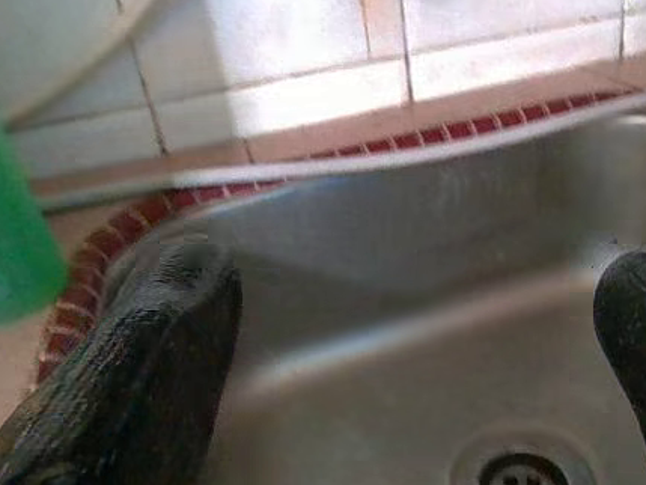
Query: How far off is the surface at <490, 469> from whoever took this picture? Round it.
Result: 35 cm
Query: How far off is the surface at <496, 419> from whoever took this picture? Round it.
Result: 37 cm
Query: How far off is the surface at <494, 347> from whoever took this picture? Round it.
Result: 42 cm
